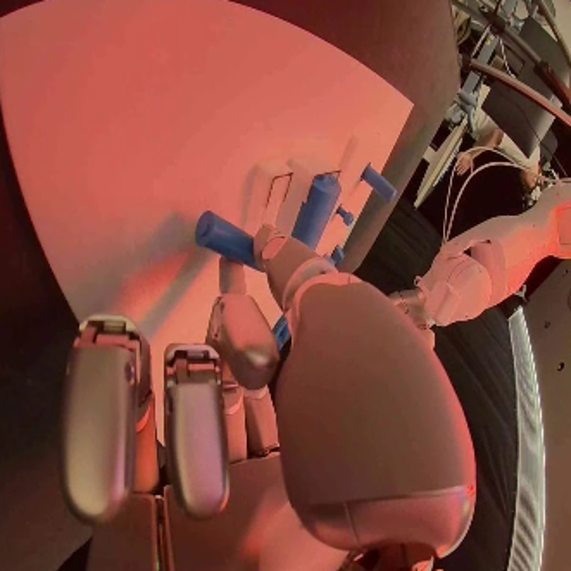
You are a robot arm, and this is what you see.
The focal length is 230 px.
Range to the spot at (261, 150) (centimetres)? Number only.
13
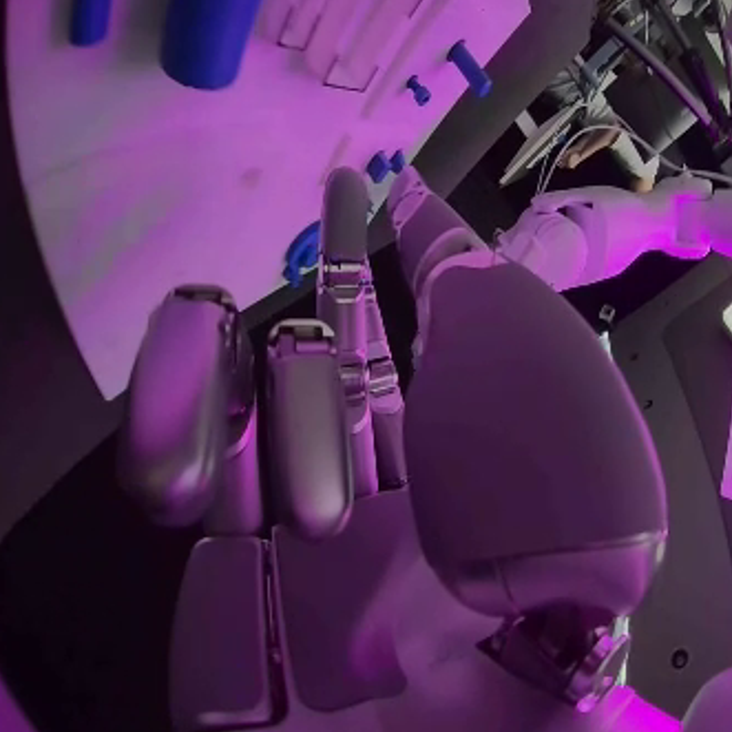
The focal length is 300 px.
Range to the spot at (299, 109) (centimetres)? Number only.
16
